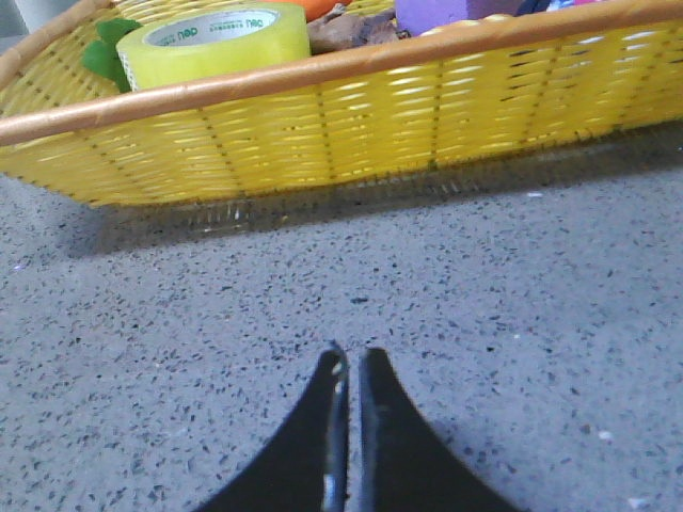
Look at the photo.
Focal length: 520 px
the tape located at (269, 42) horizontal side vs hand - Left.
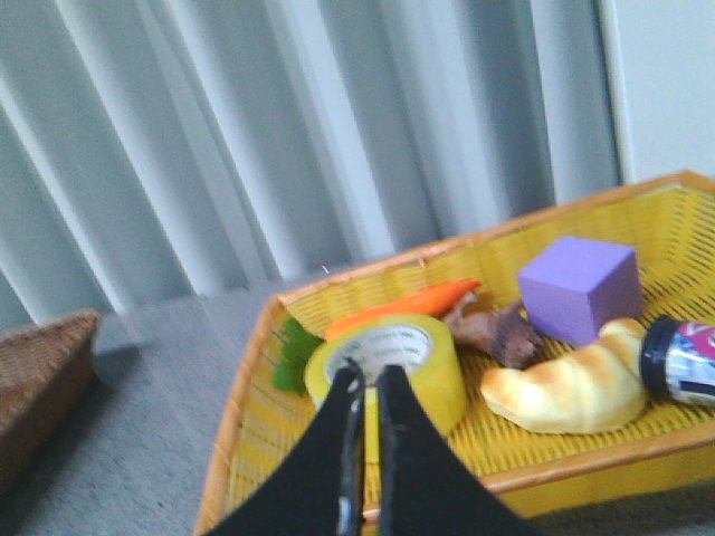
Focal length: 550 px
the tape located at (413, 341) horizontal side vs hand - Right.
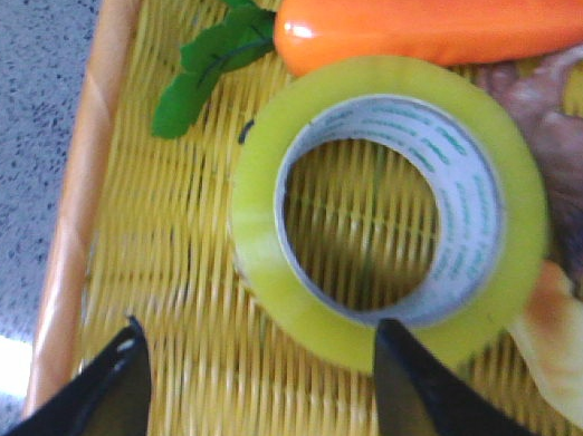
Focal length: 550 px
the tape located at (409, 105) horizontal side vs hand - Right.
